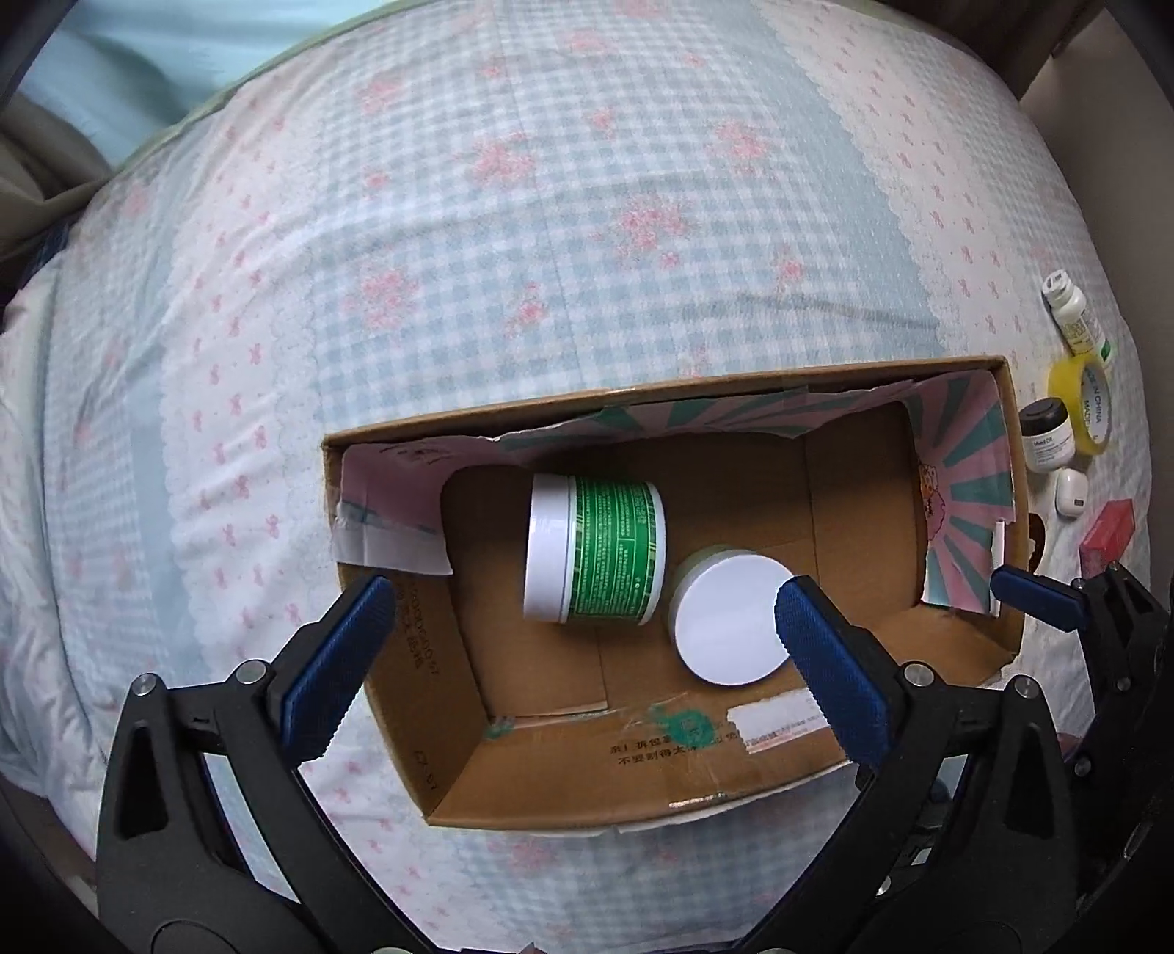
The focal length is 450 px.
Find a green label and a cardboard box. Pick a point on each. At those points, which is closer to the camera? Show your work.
Green label: pixel (617, 541), depth ≈ 17.7 cm
Cardboard box: pixel (511, 720), depth ≈ 22.8 cm
Compare the depths: 17.7 < 22.8
Closer: green label
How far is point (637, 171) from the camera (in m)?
0.254
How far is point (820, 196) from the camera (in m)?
0.255
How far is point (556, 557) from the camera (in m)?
0.174
